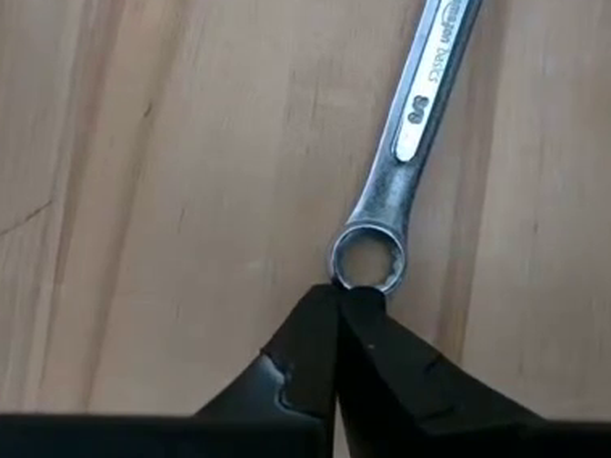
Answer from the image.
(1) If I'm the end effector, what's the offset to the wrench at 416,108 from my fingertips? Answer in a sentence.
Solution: I can touch the wrench at 416,108 with my fingertips by moving 0.6 in right, 1.6 in up and 0.2 in forward.
